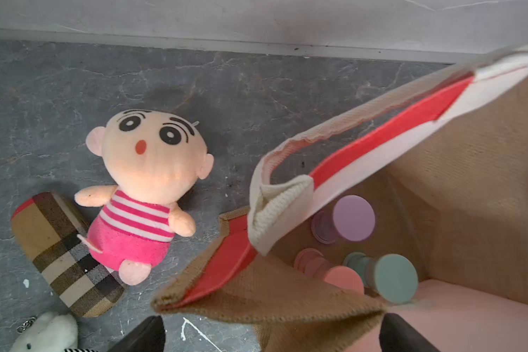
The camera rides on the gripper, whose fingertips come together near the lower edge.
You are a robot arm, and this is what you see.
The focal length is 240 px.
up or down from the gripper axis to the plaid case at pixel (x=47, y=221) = down
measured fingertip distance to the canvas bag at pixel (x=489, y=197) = 0.221 m
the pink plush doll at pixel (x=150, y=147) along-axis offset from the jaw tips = 0.179 m
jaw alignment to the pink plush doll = left: 0.126 m; up: 0.023 m
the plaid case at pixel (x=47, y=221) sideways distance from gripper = left: 0.268 m
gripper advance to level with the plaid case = 0.176 m
